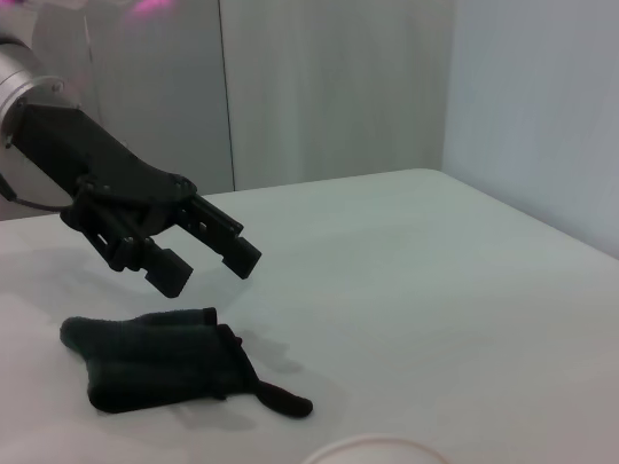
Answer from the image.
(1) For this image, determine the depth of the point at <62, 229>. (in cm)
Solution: 66.2
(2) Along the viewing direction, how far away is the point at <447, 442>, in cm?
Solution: 37.0
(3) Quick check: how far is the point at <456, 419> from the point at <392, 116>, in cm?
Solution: 79.5
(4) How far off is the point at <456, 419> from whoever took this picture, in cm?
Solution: 38.8
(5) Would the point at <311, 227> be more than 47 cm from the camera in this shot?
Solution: yes
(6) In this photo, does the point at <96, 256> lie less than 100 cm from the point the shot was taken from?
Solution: yes
